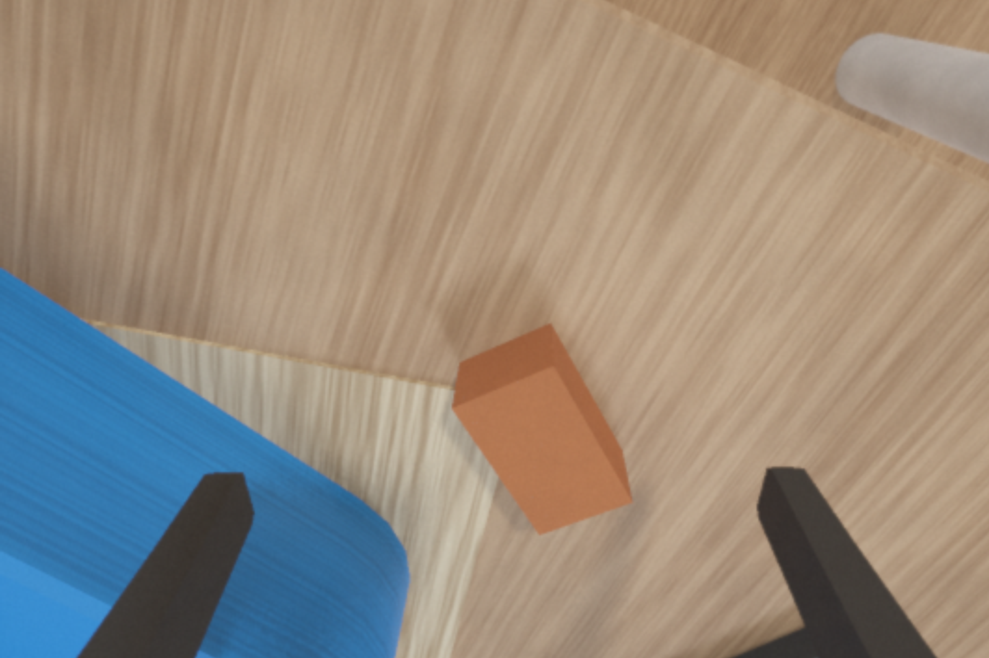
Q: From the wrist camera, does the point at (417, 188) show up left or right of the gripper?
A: I'd say left.
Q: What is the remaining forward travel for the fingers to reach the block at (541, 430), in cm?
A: The block at (541, 430): 3.0 centimetres.
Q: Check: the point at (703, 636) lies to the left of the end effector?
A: No
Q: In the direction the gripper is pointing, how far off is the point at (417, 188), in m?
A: Close to 0.052 metres.
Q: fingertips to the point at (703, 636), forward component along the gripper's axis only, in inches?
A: 1.8 inches.
